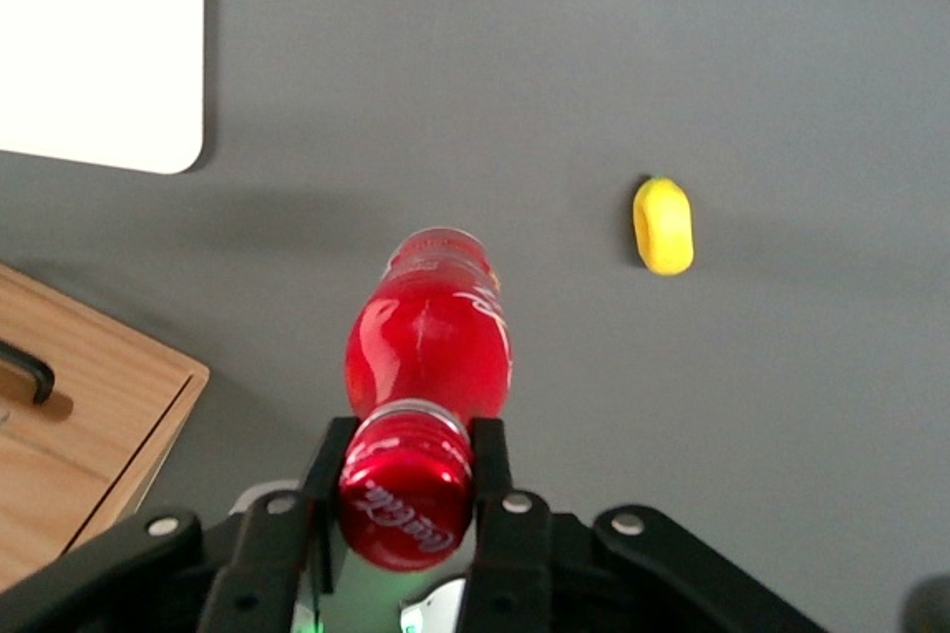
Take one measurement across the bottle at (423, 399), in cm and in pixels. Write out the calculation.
True size ≈ 4.2 cm
Opposite edges: (349, 396), (503, 403)
Apparent size = √((503 − 349)² + (403 − 396)²) = 154 px
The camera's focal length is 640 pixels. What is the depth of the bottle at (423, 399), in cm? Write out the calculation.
Distance = focal length × true size ÷ apparent size = 640 × 4.2 ÷ 154 = 17.5 cm
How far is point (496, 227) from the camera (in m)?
0.566
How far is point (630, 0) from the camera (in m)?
0.496
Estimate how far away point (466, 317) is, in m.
0.178
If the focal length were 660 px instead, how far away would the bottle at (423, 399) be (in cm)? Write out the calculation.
Distance = focal length × true size ÷ apparent size = 660 × 4.2 ÷ 154 = 18.0 cm
